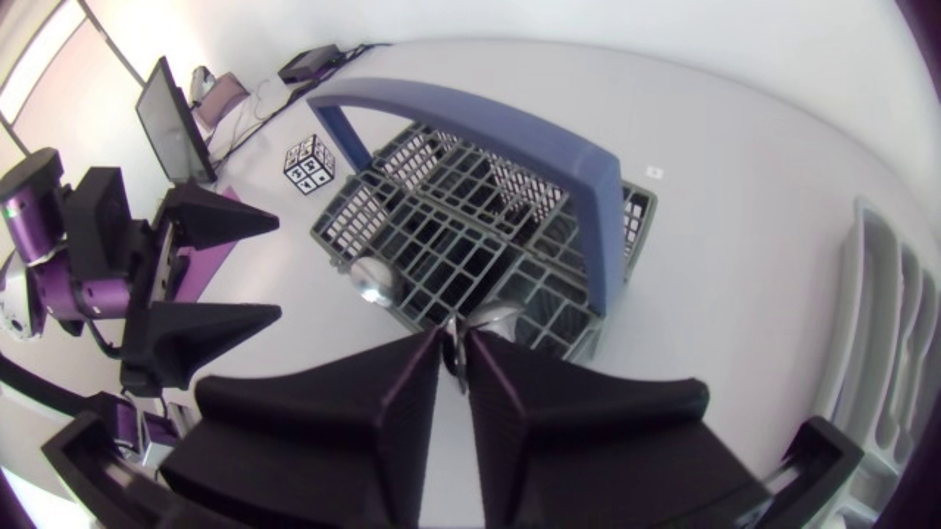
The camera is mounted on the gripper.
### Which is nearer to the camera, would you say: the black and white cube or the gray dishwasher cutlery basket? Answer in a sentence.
The gray dishwasher cutlery basket is closer.

